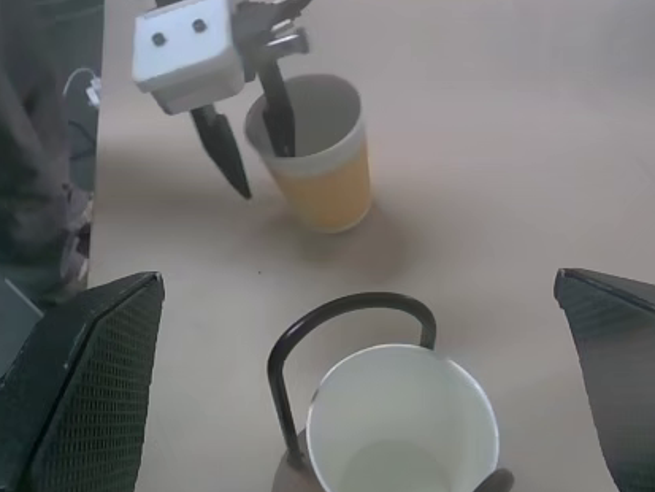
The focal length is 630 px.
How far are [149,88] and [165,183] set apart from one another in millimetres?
193

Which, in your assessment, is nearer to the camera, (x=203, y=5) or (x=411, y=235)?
(x=203, y=5)

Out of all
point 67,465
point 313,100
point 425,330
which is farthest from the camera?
point 313,100

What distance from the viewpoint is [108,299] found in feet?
0.270

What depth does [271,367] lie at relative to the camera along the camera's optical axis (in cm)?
24.3

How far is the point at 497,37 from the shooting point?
0.552m

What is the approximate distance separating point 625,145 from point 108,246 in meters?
0.376

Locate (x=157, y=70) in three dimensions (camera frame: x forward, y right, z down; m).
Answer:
(0.266, -0.073, -0.076)

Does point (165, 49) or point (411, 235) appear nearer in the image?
point (165, 49)

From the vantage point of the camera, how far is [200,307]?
39.0cm

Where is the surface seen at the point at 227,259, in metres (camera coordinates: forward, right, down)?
(0.411, -0.066, 0.009)

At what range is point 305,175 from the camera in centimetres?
36.3

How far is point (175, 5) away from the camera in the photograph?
0.280 meters

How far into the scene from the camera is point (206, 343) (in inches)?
14.67

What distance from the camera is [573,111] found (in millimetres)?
485

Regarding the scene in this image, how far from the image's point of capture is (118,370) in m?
0.080

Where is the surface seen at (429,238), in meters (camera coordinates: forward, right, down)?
(0.415, 0.066, -0.005)

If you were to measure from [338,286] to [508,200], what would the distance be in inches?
5.28

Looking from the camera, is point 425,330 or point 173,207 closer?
point 425,330

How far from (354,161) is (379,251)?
0.071 meters

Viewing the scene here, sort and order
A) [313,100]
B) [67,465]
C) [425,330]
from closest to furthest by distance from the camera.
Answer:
1. [67,465]
2. [425,330]
3. [313,100]

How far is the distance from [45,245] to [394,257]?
0.812 m

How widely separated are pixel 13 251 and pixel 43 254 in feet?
0.164
